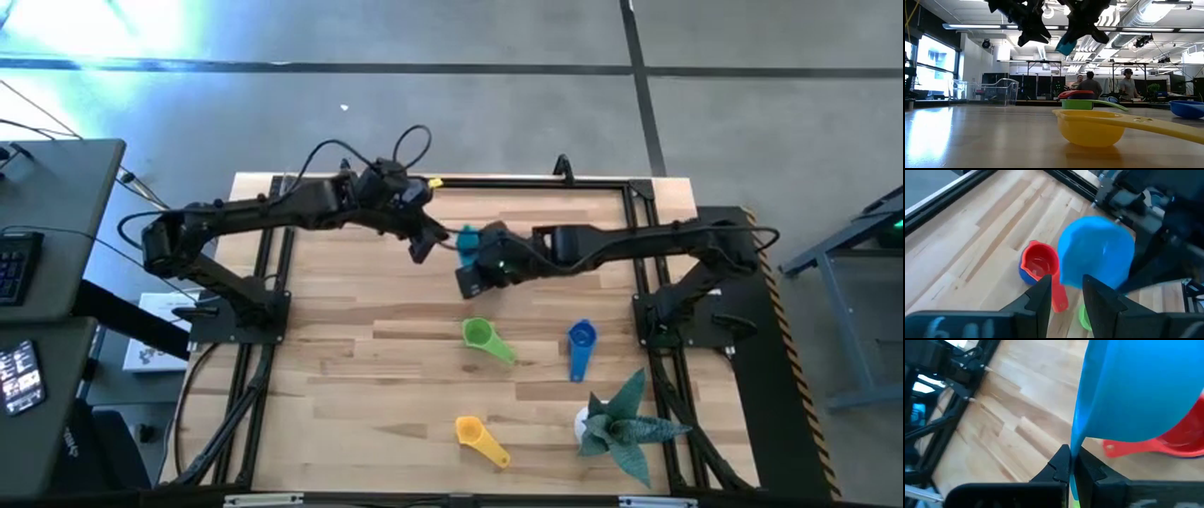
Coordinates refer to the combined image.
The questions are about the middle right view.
<question>If I'm the end effector, what's the offset to the light blue measuring cup at pixel <1096, 251> from my fingertips? In centimetres, please. Reply in plain English.</question>
<answer>You'd move 2.8 cm to the right, 1.0 cm up and 3.7 cm forward.</answer>
<question>What's the remaining forward stroke to the red cup at pixel <1039, 262>? In centimetres, please. Reply in plain English.</question>
<answer>Around 22.0 cm to go.</answer>
<question>For alignment with the red cup at pixel <1039, 262>, what lateral step should the arm take? In centimetres, please. Reply in plain English.</question>
<answer>Probably 4.7 cm to the left.</answer>
